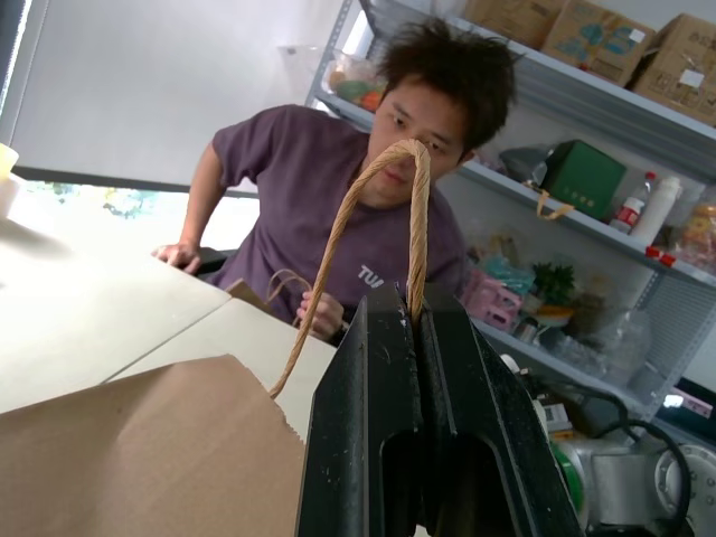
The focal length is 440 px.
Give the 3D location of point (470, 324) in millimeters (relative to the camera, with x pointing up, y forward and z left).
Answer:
(-10, 75, -19)

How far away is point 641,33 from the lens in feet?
4.108

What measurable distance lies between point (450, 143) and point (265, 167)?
382 mm

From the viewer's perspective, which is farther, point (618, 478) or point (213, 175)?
point (213, 175)

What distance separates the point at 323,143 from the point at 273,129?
0.338 feet

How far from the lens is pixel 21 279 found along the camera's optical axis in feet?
1.528

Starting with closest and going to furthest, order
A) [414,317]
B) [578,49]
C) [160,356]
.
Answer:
[414,317] < [160,356] < [578,49]

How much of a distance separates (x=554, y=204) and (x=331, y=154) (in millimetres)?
826

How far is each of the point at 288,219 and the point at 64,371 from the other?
523mm

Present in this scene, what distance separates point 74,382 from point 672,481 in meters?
0.452

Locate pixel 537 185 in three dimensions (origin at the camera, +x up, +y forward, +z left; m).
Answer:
(0.263, 1.407, -0.571)

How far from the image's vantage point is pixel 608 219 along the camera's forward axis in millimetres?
1400

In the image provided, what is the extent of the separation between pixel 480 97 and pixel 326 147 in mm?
310

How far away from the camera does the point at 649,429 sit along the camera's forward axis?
314mm

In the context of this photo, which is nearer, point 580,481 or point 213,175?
point 580,481

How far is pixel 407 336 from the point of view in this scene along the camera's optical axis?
72mm

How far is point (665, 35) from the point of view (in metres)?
1.275

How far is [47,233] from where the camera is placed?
585 mm

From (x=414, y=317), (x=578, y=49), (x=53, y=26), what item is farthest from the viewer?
(x=578, y=49)

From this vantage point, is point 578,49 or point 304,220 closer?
point 304,220

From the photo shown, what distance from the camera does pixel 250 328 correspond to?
61.4 cm

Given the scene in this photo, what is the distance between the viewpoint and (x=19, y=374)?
34.2 centimetres

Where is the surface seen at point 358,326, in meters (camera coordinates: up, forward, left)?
(-0.010, 0.077, 0.000)
